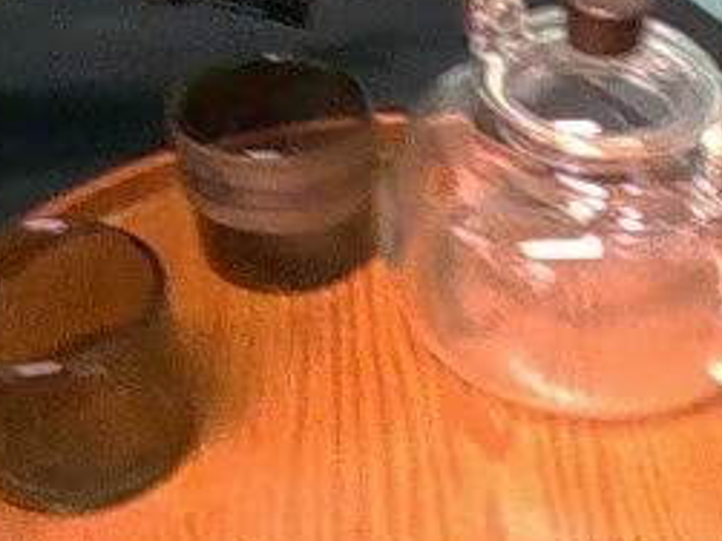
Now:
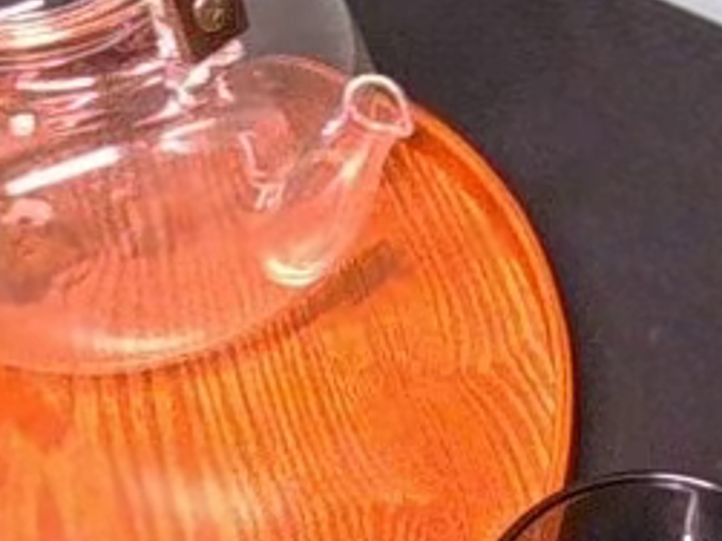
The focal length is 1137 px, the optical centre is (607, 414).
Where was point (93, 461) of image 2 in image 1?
[528, 478]
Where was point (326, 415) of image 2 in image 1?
[714, 488]
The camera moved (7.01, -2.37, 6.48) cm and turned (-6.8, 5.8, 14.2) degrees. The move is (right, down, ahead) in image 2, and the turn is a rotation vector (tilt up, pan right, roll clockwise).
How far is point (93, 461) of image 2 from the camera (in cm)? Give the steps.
Match in image 1: (528, 478)
Lens distortion: small
With the camera's turn undone = (528, 478) rotated by (6.8, -5.8, -14.2) degrees = (414, 376)
Shift in x = 414 − 93 = 321 px
Pixels from centre = 414 − 607 = -193 px
Depth = (focal length × move right − pixels from centre × move ahead) ÷ shift = (1137 × 7.01 − (-193) × 6.48) ÷ 321 = (7970.37 − (-1250.64)) ÷ 321 = 9221.01 ÷ 321 = 28.7 cm
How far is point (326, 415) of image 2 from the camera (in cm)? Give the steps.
Match in image 1: (714, 488)
Lens distortion: small
With the camera's turn undone = (714, 488) rotated by (6.8, -5.8, -14.2) degrees = (598, 340)
Shift in x = 598 − 326 = 272 px
Pixels from centre = 598 − 607 = -9 px
Depth = (focal length × move right − pixels from centre × move ahead) ÷ shift = (1137 × 7.01 − (-9) × 6.48) ÷ 272 = (7970.37 − (-58.32)) ÷ 272 = 8028.69 ÷ 272 = 29.5 cm
